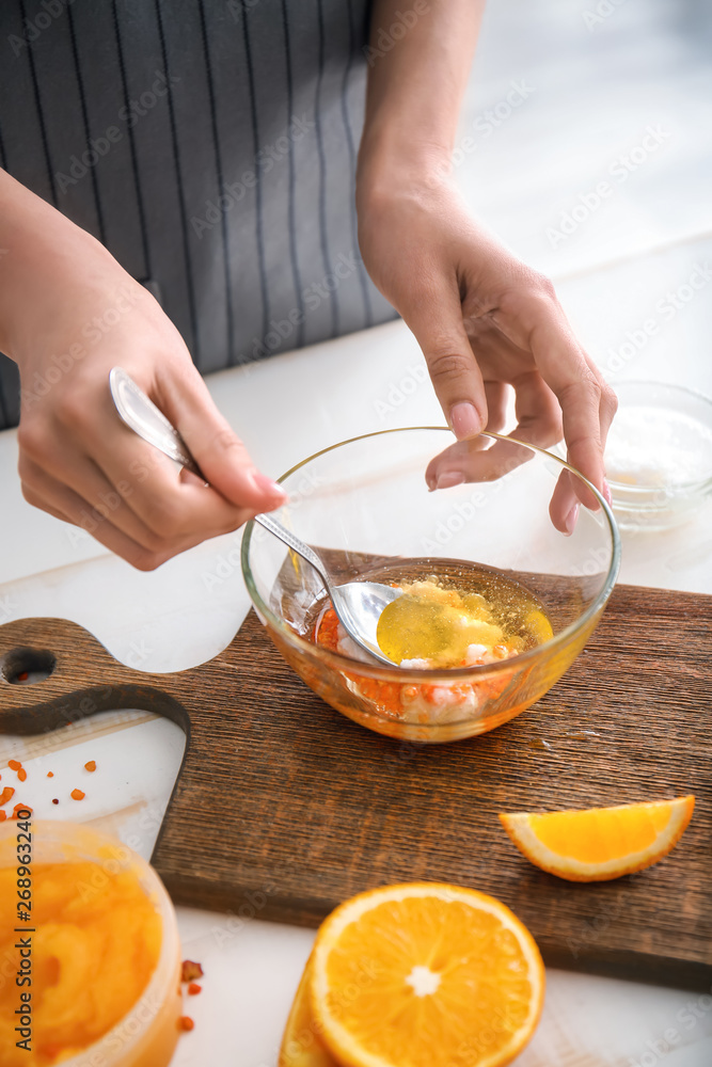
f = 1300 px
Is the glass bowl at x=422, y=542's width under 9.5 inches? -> yes
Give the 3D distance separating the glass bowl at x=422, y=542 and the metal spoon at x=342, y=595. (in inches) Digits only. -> 2.3
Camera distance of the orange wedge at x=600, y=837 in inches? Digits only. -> 17.2
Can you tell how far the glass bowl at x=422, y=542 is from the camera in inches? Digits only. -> 21.9
